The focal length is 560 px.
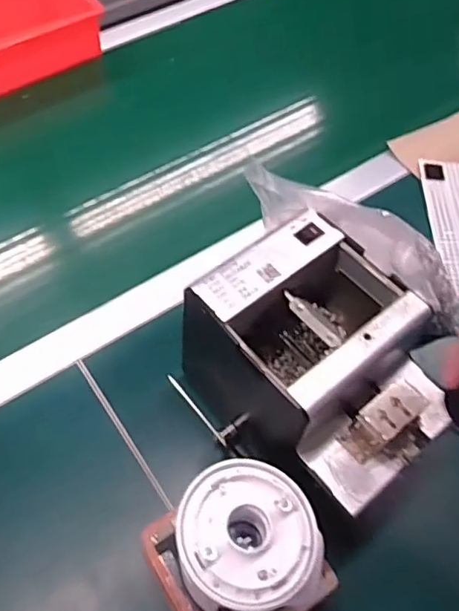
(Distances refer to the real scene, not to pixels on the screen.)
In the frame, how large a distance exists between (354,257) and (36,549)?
0.339 meters

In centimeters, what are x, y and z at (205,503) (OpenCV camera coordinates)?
(-1.5, 11.6, 34.0)

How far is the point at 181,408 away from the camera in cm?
49.3

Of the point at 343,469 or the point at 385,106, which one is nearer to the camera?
the point at 343,469

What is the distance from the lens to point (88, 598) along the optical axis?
42.7 cm

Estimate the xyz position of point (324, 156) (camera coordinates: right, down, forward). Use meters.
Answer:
(0.217, -0.348, 1.318)

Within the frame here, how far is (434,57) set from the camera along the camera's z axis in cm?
103.3

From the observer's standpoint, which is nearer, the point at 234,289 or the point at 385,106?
the point at 234,289

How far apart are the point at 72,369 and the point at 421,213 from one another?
0.419 m

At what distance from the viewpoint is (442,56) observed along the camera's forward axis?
3.352 feet

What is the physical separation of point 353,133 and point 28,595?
1.097m

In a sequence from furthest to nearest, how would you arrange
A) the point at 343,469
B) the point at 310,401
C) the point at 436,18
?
the point at 436,18
the point at 343,469
the point at 310,401

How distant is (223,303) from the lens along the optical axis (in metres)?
0.394

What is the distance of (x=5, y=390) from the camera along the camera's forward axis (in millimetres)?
578

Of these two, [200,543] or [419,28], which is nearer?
[200,543]

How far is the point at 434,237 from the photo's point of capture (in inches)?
24.74

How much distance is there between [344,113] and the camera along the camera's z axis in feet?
4.067

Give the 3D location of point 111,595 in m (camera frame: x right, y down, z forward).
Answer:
(-0.089, 0.216, 0.428)

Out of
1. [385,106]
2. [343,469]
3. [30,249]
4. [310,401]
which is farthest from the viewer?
[385,106]

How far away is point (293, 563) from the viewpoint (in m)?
0.324

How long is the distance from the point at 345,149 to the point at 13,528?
1.076 meters

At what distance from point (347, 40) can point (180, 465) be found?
98.5 centimetres

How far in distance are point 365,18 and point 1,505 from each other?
3.454ft
